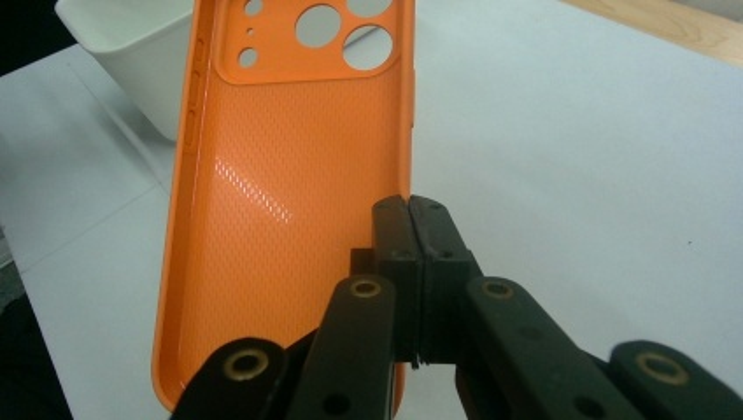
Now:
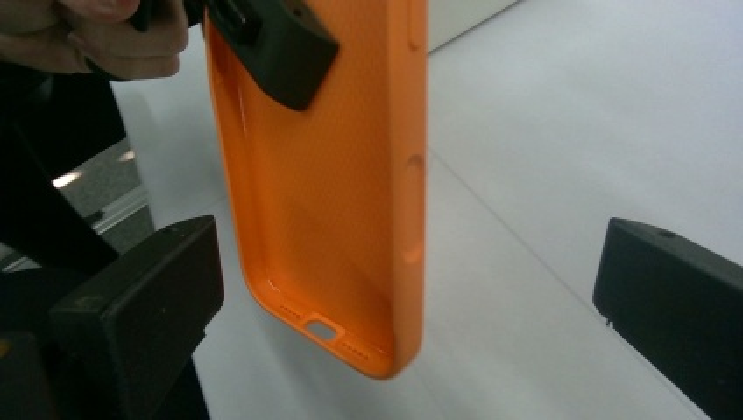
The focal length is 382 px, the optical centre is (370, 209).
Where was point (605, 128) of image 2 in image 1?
[450, 131]
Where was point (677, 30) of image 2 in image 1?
[500, 51]
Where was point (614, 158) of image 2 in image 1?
[457, 155]
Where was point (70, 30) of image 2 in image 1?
out of view
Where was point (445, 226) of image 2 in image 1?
hidden
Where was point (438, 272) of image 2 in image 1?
hidden
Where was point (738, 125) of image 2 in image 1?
[544, 123]
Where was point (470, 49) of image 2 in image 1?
hidden
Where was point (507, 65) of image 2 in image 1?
hidden
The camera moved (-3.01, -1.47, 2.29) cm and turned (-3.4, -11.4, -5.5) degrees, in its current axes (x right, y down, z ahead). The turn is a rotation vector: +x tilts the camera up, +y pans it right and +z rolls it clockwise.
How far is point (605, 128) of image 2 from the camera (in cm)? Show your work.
Same point in image 1: (450, 131)
Lens distortion: small
Corrected for the turn = (450, 131) rotated by (3.4, 11.4, 5.5) degrees = (545, 113)
Shift in x = 545 - 605 = -60 px
Pixels from centre = 545 - 370 = 175 px
Depth = (focal length * move right - pixels from centre * move ahead) / shift = (382 * (-3.01) - 175 * 2.29) / (-60) = (-1149.82 - 400.75) / (-60) = -1550.57 / (-60) = 25.8 cm
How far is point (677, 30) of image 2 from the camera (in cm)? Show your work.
Same point in image 1: (500, 51)
Lens distortion: small
Corrected for the turn = (500, 51) rotated by (3.4, 11.4, 5.5) degrees = (616, 25)
Shift in x = 616 - 677 = -61 px
Pixels from centre = 616 - 370 = 246 px
Depth = (focal length * move right - pixels from centre * move ahead) / shift = (382 * (-3.01) - 246 * 2.29) / (-61) = (-1149.82 - 563.34) / (-61) = -1713.16 / (-61) = 28.1 cm
